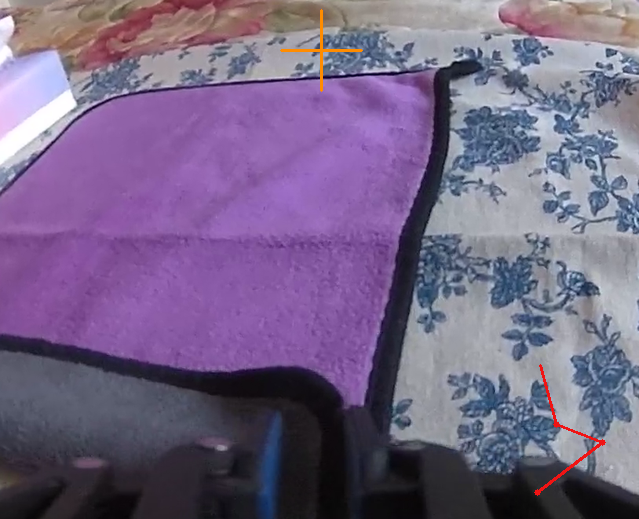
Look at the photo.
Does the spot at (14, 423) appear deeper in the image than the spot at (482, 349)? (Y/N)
N

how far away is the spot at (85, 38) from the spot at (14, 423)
Just about 0.666 m.

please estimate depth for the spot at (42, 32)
About 0.754 m.

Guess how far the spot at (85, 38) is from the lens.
Looks like 0.690 m.

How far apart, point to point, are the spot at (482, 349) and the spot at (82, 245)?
About 0.193 m, straight-line.

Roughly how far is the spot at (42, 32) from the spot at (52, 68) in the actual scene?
Straight line: 0.438 m.

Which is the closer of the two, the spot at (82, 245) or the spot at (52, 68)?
Should be the spot at (82, 245).

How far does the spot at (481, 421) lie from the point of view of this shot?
Roughly 0.170 m from the viewpoint.

